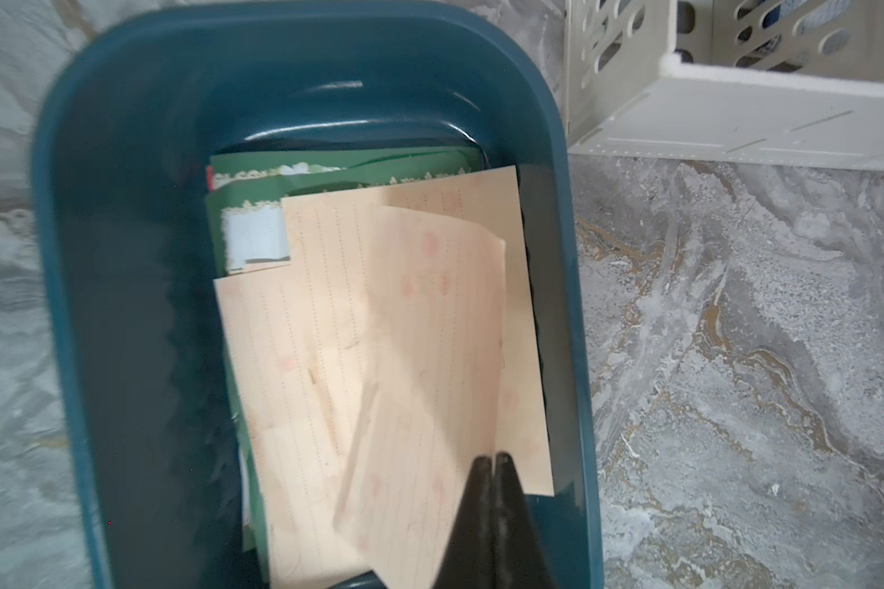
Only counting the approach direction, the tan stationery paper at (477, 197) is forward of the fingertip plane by 4.1 inches.
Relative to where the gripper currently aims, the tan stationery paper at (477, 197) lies 0.4 inches to the left and 1.5 inches up.
